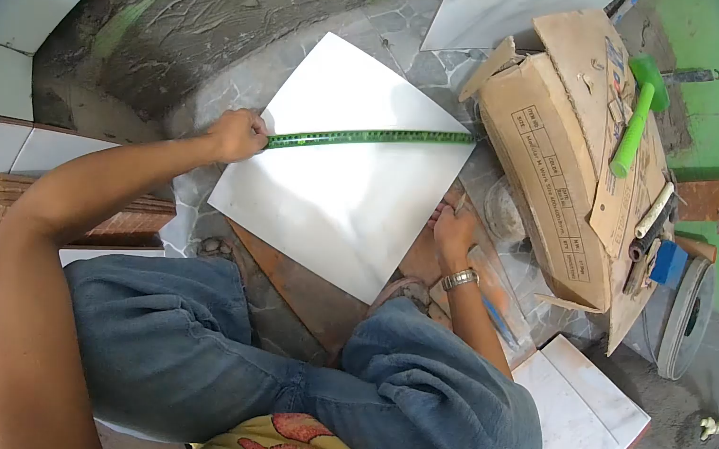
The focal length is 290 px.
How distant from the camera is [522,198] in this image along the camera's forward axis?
1.402ft

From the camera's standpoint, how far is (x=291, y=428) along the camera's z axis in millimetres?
251

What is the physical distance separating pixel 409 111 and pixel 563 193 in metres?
0.310

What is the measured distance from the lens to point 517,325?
597mm

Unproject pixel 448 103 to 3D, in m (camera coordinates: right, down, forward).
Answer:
(0.180, -0.248, 0.538)

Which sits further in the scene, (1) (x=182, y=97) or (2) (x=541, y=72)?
(1) (x=182, y=97)

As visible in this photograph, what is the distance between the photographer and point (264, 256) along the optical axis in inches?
21.25

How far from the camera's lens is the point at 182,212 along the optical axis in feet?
1.664

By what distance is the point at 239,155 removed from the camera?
36.8 cm

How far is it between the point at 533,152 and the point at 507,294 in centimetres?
37.2

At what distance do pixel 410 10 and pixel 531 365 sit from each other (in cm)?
90.2

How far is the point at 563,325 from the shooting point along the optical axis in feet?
2.131

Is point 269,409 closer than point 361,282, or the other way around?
point 269,409

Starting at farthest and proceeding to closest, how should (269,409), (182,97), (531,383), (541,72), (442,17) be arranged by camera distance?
(531,383) > (182,97) > (442,17) > (269,409) > (541,72)

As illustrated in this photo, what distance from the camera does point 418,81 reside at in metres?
0.526

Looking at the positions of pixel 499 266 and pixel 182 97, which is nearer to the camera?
pixel 182 97

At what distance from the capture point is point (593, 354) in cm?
71.0

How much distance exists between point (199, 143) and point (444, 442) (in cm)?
39.0

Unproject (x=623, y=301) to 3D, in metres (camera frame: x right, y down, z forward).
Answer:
(0.467, 0.126, 0.340)

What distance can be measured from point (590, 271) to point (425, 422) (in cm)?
36.2

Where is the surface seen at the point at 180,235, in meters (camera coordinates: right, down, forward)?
(-0.365, 0.017, 0.513)

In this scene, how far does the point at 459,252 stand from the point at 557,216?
0.550ft

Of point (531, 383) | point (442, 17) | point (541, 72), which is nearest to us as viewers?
point (541, 72)
